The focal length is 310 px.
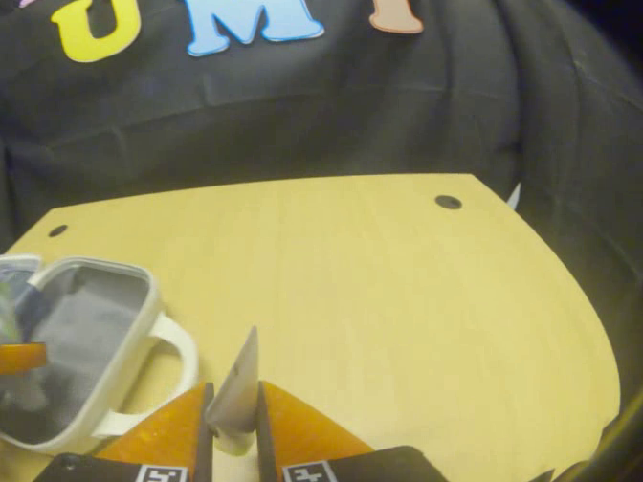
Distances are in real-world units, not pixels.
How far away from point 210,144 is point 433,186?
555mm

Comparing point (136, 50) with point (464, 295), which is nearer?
point (464, 295)

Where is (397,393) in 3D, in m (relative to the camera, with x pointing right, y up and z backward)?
(0.091, -0.173, -0.273)

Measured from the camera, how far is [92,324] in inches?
12.52

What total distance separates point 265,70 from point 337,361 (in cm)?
68.7

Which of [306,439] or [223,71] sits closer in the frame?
[306,439]

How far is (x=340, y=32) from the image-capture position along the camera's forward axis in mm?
561

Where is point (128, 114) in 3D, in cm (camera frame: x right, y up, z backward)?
(-48.1, 40.0, -62.3)

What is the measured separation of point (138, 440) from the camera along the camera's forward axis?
0.221ft

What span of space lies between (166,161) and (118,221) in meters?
0.251

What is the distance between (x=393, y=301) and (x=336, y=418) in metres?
0.183

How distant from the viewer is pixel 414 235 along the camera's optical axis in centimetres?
50.0

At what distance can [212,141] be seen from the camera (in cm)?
69.8

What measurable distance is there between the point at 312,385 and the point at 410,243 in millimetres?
298

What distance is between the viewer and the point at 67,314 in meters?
0.319

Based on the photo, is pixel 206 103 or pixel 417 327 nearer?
pixel 417 327

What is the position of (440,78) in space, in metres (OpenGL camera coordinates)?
(0.340, 0.454, -0.630)

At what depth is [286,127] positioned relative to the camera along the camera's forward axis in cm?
69.8

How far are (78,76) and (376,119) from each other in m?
0.822

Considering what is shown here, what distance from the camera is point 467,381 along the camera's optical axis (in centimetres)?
27.9

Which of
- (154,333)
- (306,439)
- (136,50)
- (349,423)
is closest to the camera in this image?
(306,439)

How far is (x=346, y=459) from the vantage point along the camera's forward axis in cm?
6.8

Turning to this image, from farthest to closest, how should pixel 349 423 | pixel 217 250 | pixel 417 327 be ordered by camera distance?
pixel 217 250 → pixel 417 327 → pixel 349 423
